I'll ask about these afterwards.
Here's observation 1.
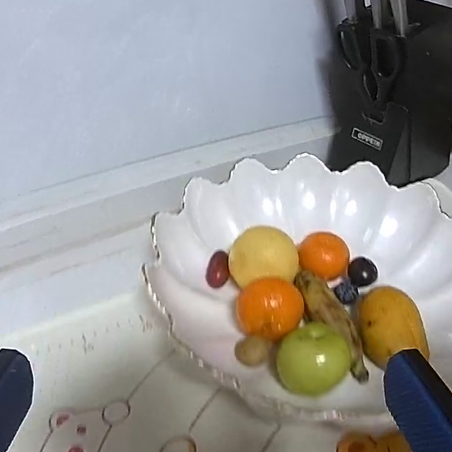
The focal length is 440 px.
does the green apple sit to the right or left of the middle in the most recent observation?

right

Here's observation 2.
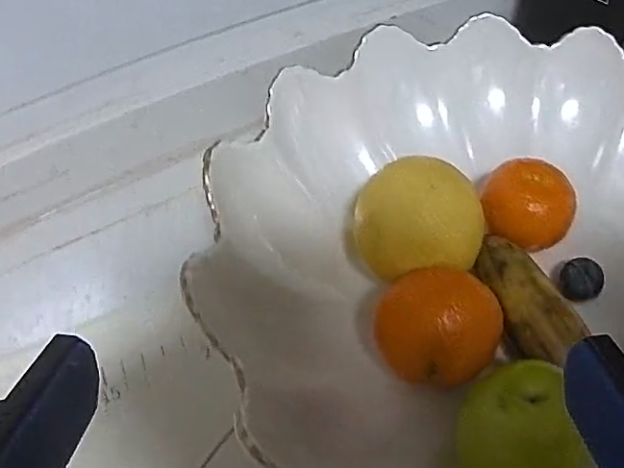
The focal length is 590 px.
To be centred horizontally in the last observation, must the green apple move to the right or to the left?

left

